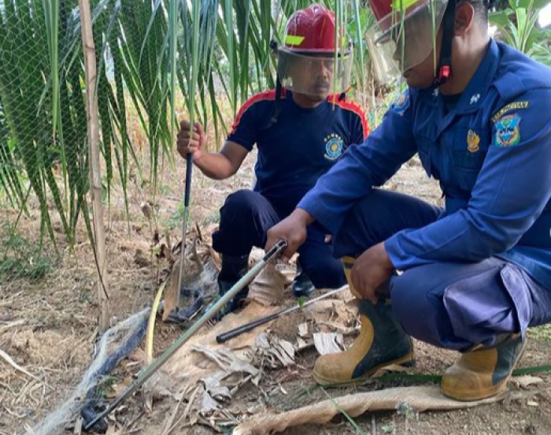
**Question:** wondering how long the helmet face shield @ (314, 72) is
In feet, please. Digits only.
**Answer:** 0.9

**Question:** width of the uniform sleeve @ (362, 169)? In feet, please. Digits only.
**Answer:** 0.5

**Question:** Taking depth into account, what's the distance between the helmet face shield @ (314, 72) and the red helmet @ (313, 54)? In feet, please. Digits only.
**Answer:** 0.2

**Question:** Exceeds 0.49 feet in width: the red helmet @ (313, 54)?
**Answer:** Yep.

**Question:** Any idea how far the navy blue trousers @ (253, 232) is from the uniform sleeve @ (362, 169)? In feet, please. Digits only.
**Answer:** 2.0

